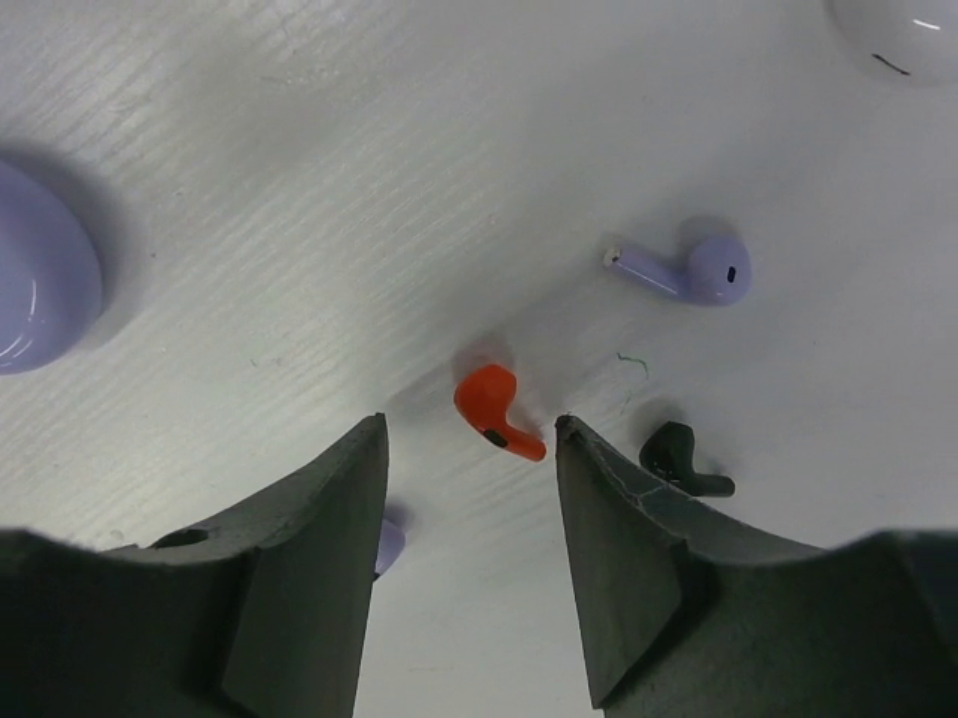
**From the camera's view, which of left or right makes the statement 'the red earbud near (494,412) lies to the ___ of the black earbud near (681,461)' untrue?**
right

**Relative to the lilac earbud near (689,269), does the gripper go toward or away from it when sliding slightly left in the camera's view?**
away from

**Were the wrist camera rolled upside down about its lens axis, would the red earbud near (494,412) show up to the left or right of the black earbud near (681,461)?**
right

